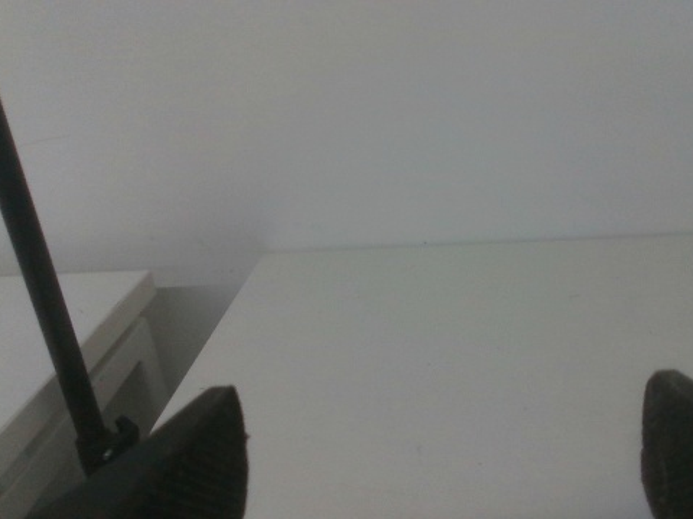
State the lateral offset of the thin black rod near [26, 247] with respect to the gripper tips. Answer: 0.261 metres left
gripper pushed 0.1 metres where it points... still short of the thin black rod near [26, 247]? Answer: yes
